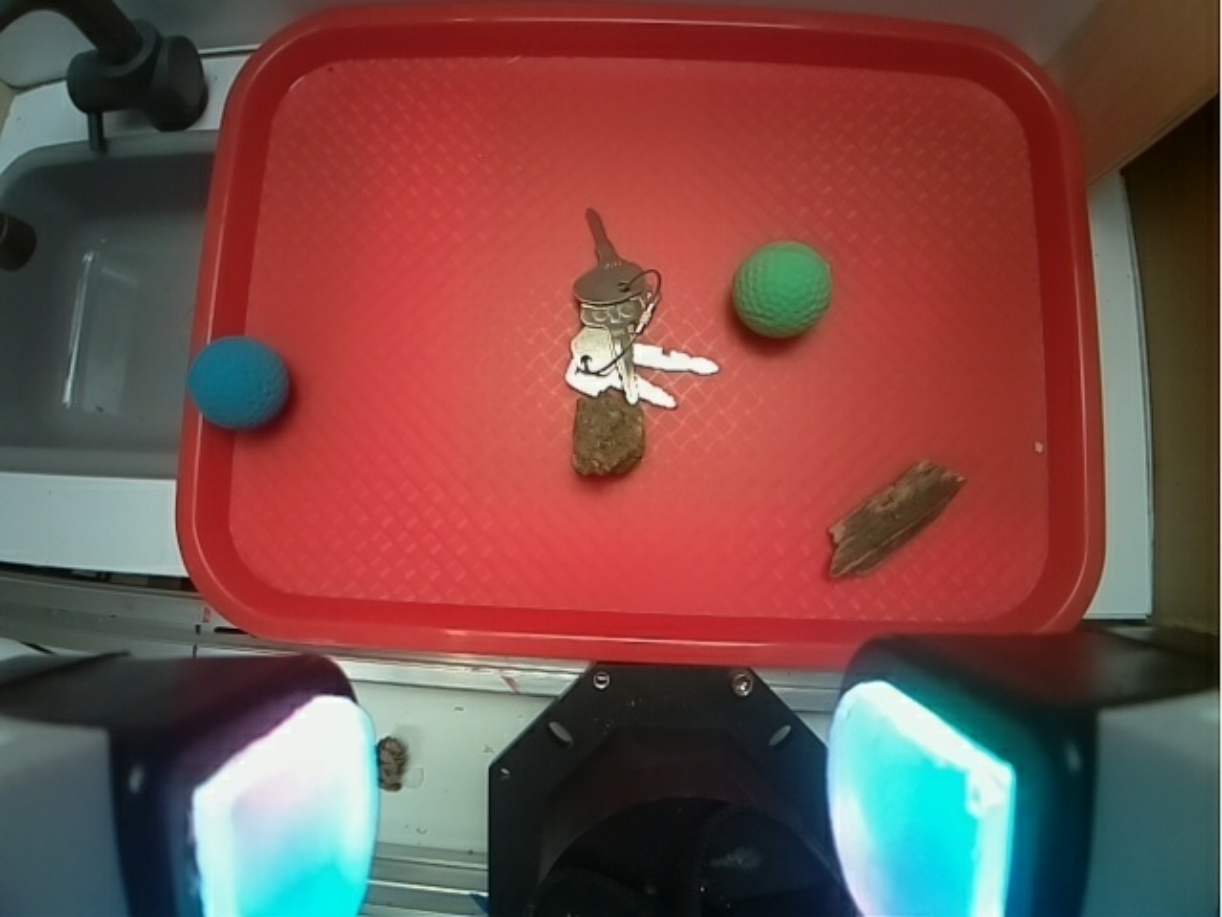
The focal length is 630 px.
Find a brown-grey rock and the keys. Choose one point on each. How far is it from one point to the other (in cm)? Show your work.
Brown-grey rock: at (606, 434), depth ~ 29.0 cm
Keys: at (623, 337), depth ~ 30.1 cm
Offset across the image ~ 4.8 cm
Depth offset = 30.1 - 29.0 = 1.1 cm
Distance = sqrt(offset across the image**2 + depth offset**2) = sqrt(4.8**2 + 1.1**2) = 4.9 cm
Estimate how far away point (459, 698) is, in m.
0.300
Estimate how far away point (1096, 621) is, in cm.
29.2
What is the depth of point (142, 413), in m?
0.327
